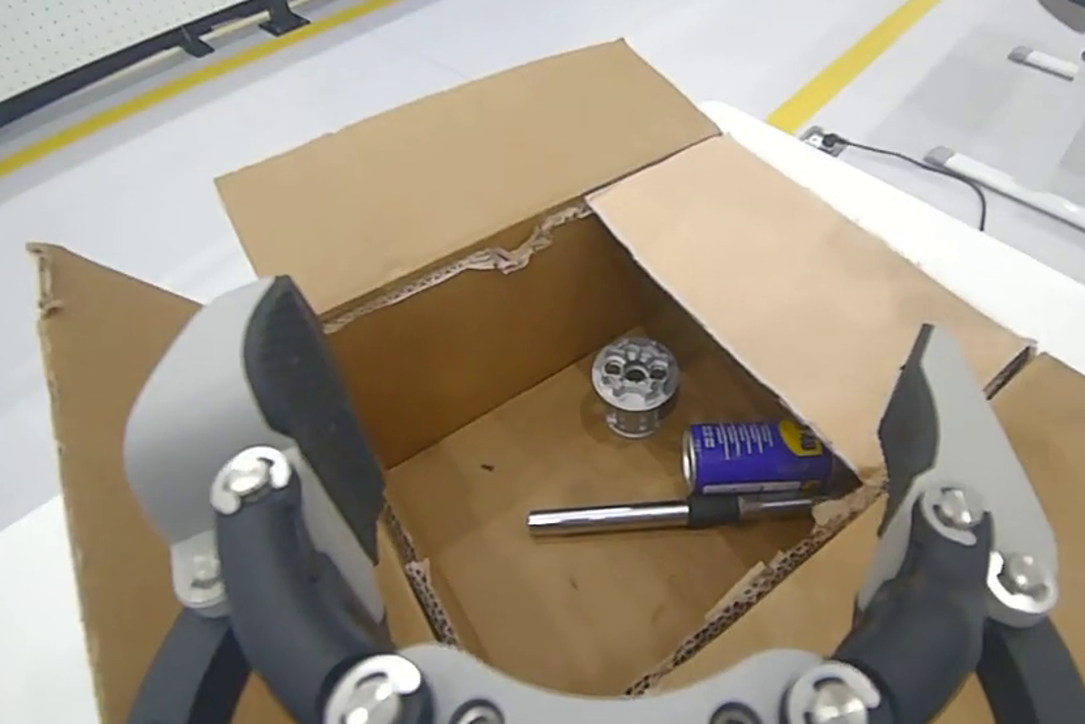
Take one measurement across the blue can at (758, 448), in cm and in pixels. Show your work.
True size ≈ 4.4 cm
Endpoints: (758, 422), (760, 492)
Apparent size = √((760 - 758)² + (492 - 422)²) = 70 px
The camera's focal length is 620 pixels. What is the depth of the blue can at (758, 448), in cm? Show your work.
Distance = focal length × true size / apparent size = 620 × 4.4 / 70 = 39.0 cm
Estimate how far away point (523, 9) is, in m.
2.285
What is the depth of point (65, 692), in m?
0.348
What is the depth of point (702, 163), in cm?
40.0
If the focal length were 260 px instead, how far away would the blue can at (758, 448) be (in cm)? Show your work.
Distance = focal length × true size / apparent size = 260 × 4.4 / 70 = 16.3 cm
